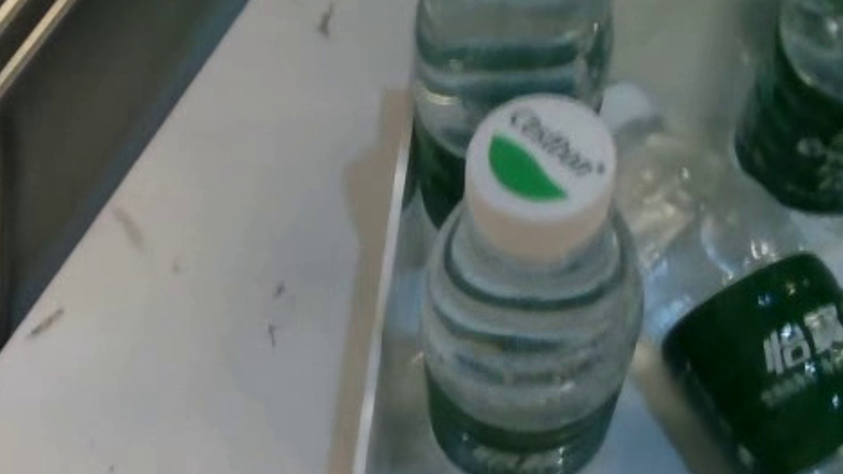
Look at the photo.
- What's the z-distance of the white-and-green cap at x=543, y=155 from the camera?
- 23.2cm
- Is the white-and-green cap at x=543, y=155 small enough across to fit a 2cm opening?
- no
